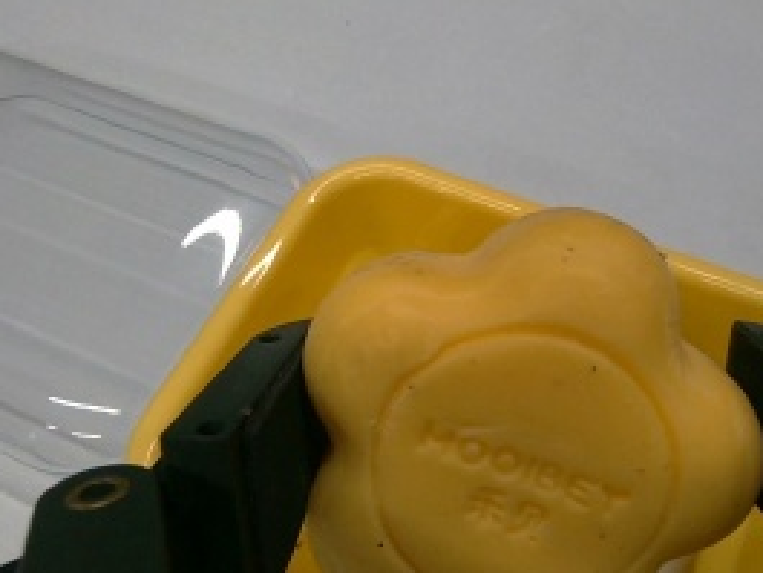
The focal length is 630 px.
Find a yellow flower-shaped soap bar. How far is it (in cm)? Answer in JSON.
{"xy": [545, 462], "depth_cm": 7.2}
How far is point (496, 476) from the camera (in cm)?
7.3
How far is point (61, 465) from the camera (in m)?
0.144
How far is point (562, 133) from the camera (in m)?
0.185
